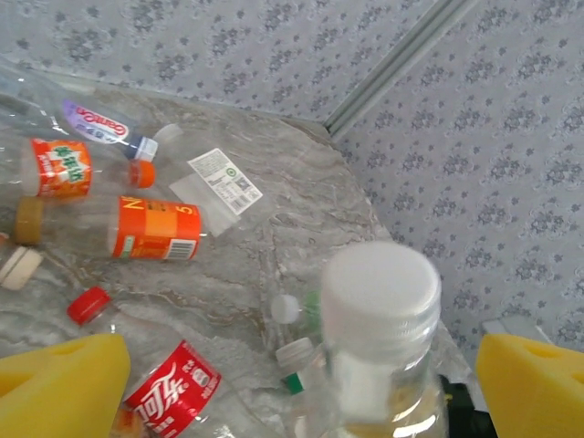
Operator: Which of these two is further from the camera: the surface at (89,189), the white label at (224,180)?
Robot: the white label at (224,180)
